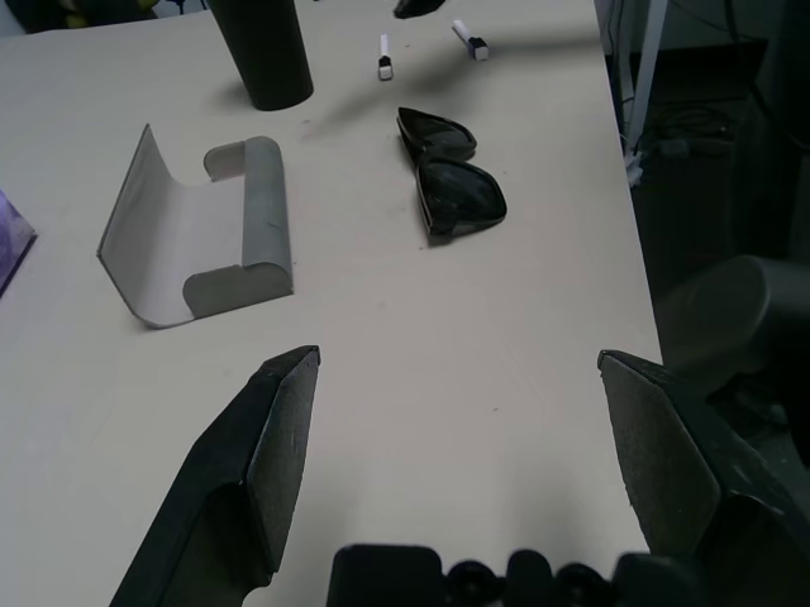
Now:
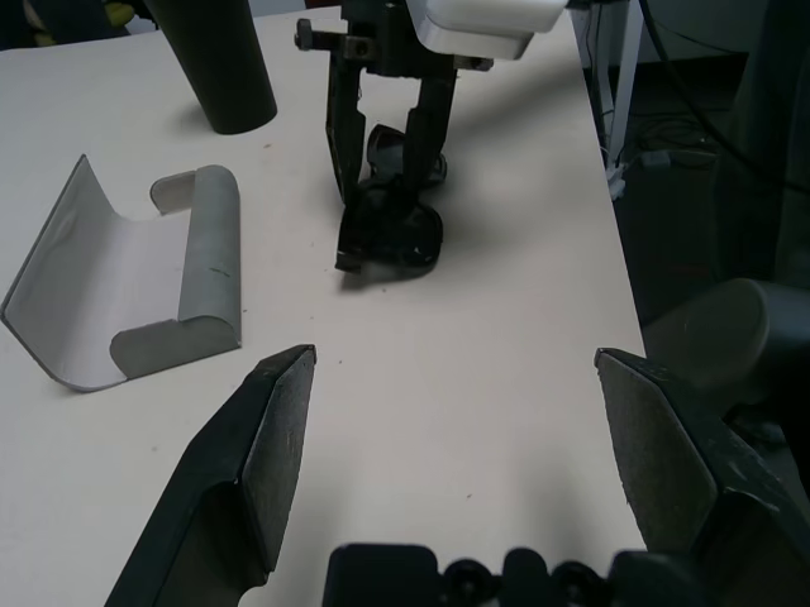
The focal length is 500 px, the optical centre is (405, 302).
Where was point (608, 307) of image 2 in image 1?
[617, 261]
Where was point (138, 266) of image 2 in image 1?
[195, 225]
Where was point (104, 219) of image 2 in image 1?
[165, 183]
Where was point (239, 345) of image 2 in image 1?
[292, 292]
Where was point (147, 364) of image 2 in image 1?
[212, 306]
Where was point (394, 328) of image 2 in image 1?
[428, 277]
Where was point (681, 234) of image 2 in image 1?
[697, 222]
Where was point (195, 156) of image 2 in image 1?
[239, 130]
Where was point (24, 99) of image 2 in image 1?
[72, 78]
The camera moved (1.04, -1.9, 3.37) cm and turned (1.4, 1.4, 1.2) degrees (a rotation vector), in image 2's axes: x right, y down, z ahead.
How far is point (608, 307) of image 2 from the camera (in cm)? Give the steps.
Match in image 1: (617, 261)
Lens distortion: small
With the camera's turn undone = (617, 261) rotated by (-1.4, -1.4, -1.2) degrees = (602, 269)
Shift in y = 269 − 307 = -38 px
Pixels from centre = 269 − 302 = -33 px
Depth = (focal length × move down − pixels from centre × move ahead) / shift = (500 × (-1.9) − (-33) × 3.37) / (-38) = (-950 − (-111.21)) / (-38) = -838.79 / (-38) = 22.1 cm
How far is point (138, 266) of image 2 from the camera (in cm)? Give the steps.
Match in image 1: (195, 225)
Lens distortion: small
With the camera's turn undone = (195, 225) rotated by (-1.4, -1.4, -1.2) degrees = (180, 241)
Shift in x = 180 − 138 = 42 px
Pixels from centre = 180 − 405 = -225 px
Depth = (focal length × move right − pixels from centre × move ahead) / shift = (500 × 1.04 − (-225) × 3.37) / 42 = (520 − (-758.25)) / 42 = 1278.25 / 42 = 30.4 cm
